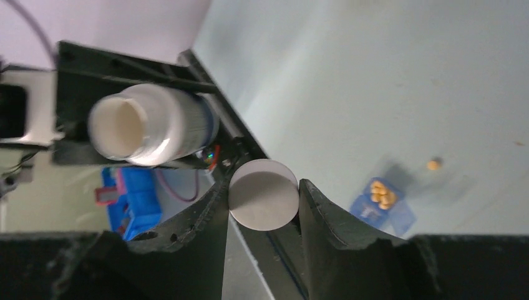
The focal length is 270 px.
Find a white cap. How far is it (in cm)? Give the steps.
Position in the image: (262, 200)
Endpoints: (264, 159), (264, 230)
Span in pixels = 230 - 159 = 71 px
Physical span ≈ 3.8 cm
Distance from the camera = focal length * physical span / span in pixels = 270 * 3.8 / 71 = 14.5 cm
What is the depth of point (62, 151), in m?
0.206
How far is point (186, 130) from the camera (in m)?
0.173
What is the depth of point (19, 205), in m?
1.459
